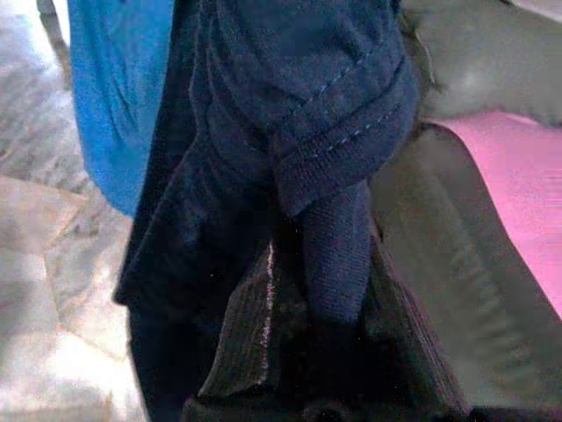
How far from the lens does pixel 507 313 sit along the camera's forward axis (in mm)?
564

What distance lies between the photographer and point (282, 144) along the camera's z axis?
6.9cm

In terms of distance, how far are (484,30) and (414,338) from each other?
2.540 feet

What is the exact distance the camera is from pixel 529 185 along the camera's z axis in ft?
1.96

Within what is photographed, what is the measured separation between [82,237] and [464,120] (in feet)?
2.99

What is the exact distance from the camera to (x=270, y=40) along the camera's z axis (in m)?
0.07

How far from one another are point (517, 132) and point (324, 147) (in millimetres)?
761

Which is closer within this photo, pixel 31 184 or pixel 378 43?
pixel 378 43

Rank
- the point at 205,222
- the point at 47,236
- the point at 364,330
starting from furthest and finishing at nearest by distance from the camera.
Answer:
the point at 47,236
the point at 205,222
the point at 364,330

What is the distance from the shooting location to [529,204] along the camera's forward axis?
1.875 ft

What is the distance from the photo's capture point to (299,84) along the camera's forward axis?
0.219 ft

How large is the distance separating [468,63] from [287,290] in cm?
72.1

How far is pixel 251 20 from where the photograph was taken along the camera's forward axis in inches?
2.71

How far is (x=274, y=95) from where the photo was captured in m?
0.07

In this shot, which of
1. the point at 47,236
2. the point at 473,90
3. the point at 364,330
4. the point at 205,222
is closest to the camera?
the point at 364,330

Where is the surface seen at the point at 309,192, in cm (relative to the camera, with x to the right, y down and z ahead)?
(0.4, -0.2, 6.6)

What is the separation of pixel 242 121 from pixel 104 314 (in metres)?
0.84

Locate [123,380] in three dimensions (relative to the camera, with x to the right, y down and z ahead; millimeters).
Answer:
(-323, 349, 706)

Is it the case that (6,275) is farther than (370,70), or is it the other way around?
(6,275)

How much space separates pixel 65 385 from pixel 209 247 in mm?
780

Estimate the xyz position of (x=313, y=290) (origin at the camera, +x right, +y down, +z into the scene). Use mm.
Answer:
(5, 16, 65)

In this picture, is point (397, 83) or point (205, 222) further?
point (205, 222)

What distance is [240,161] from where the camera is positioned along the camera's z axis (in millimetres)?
88
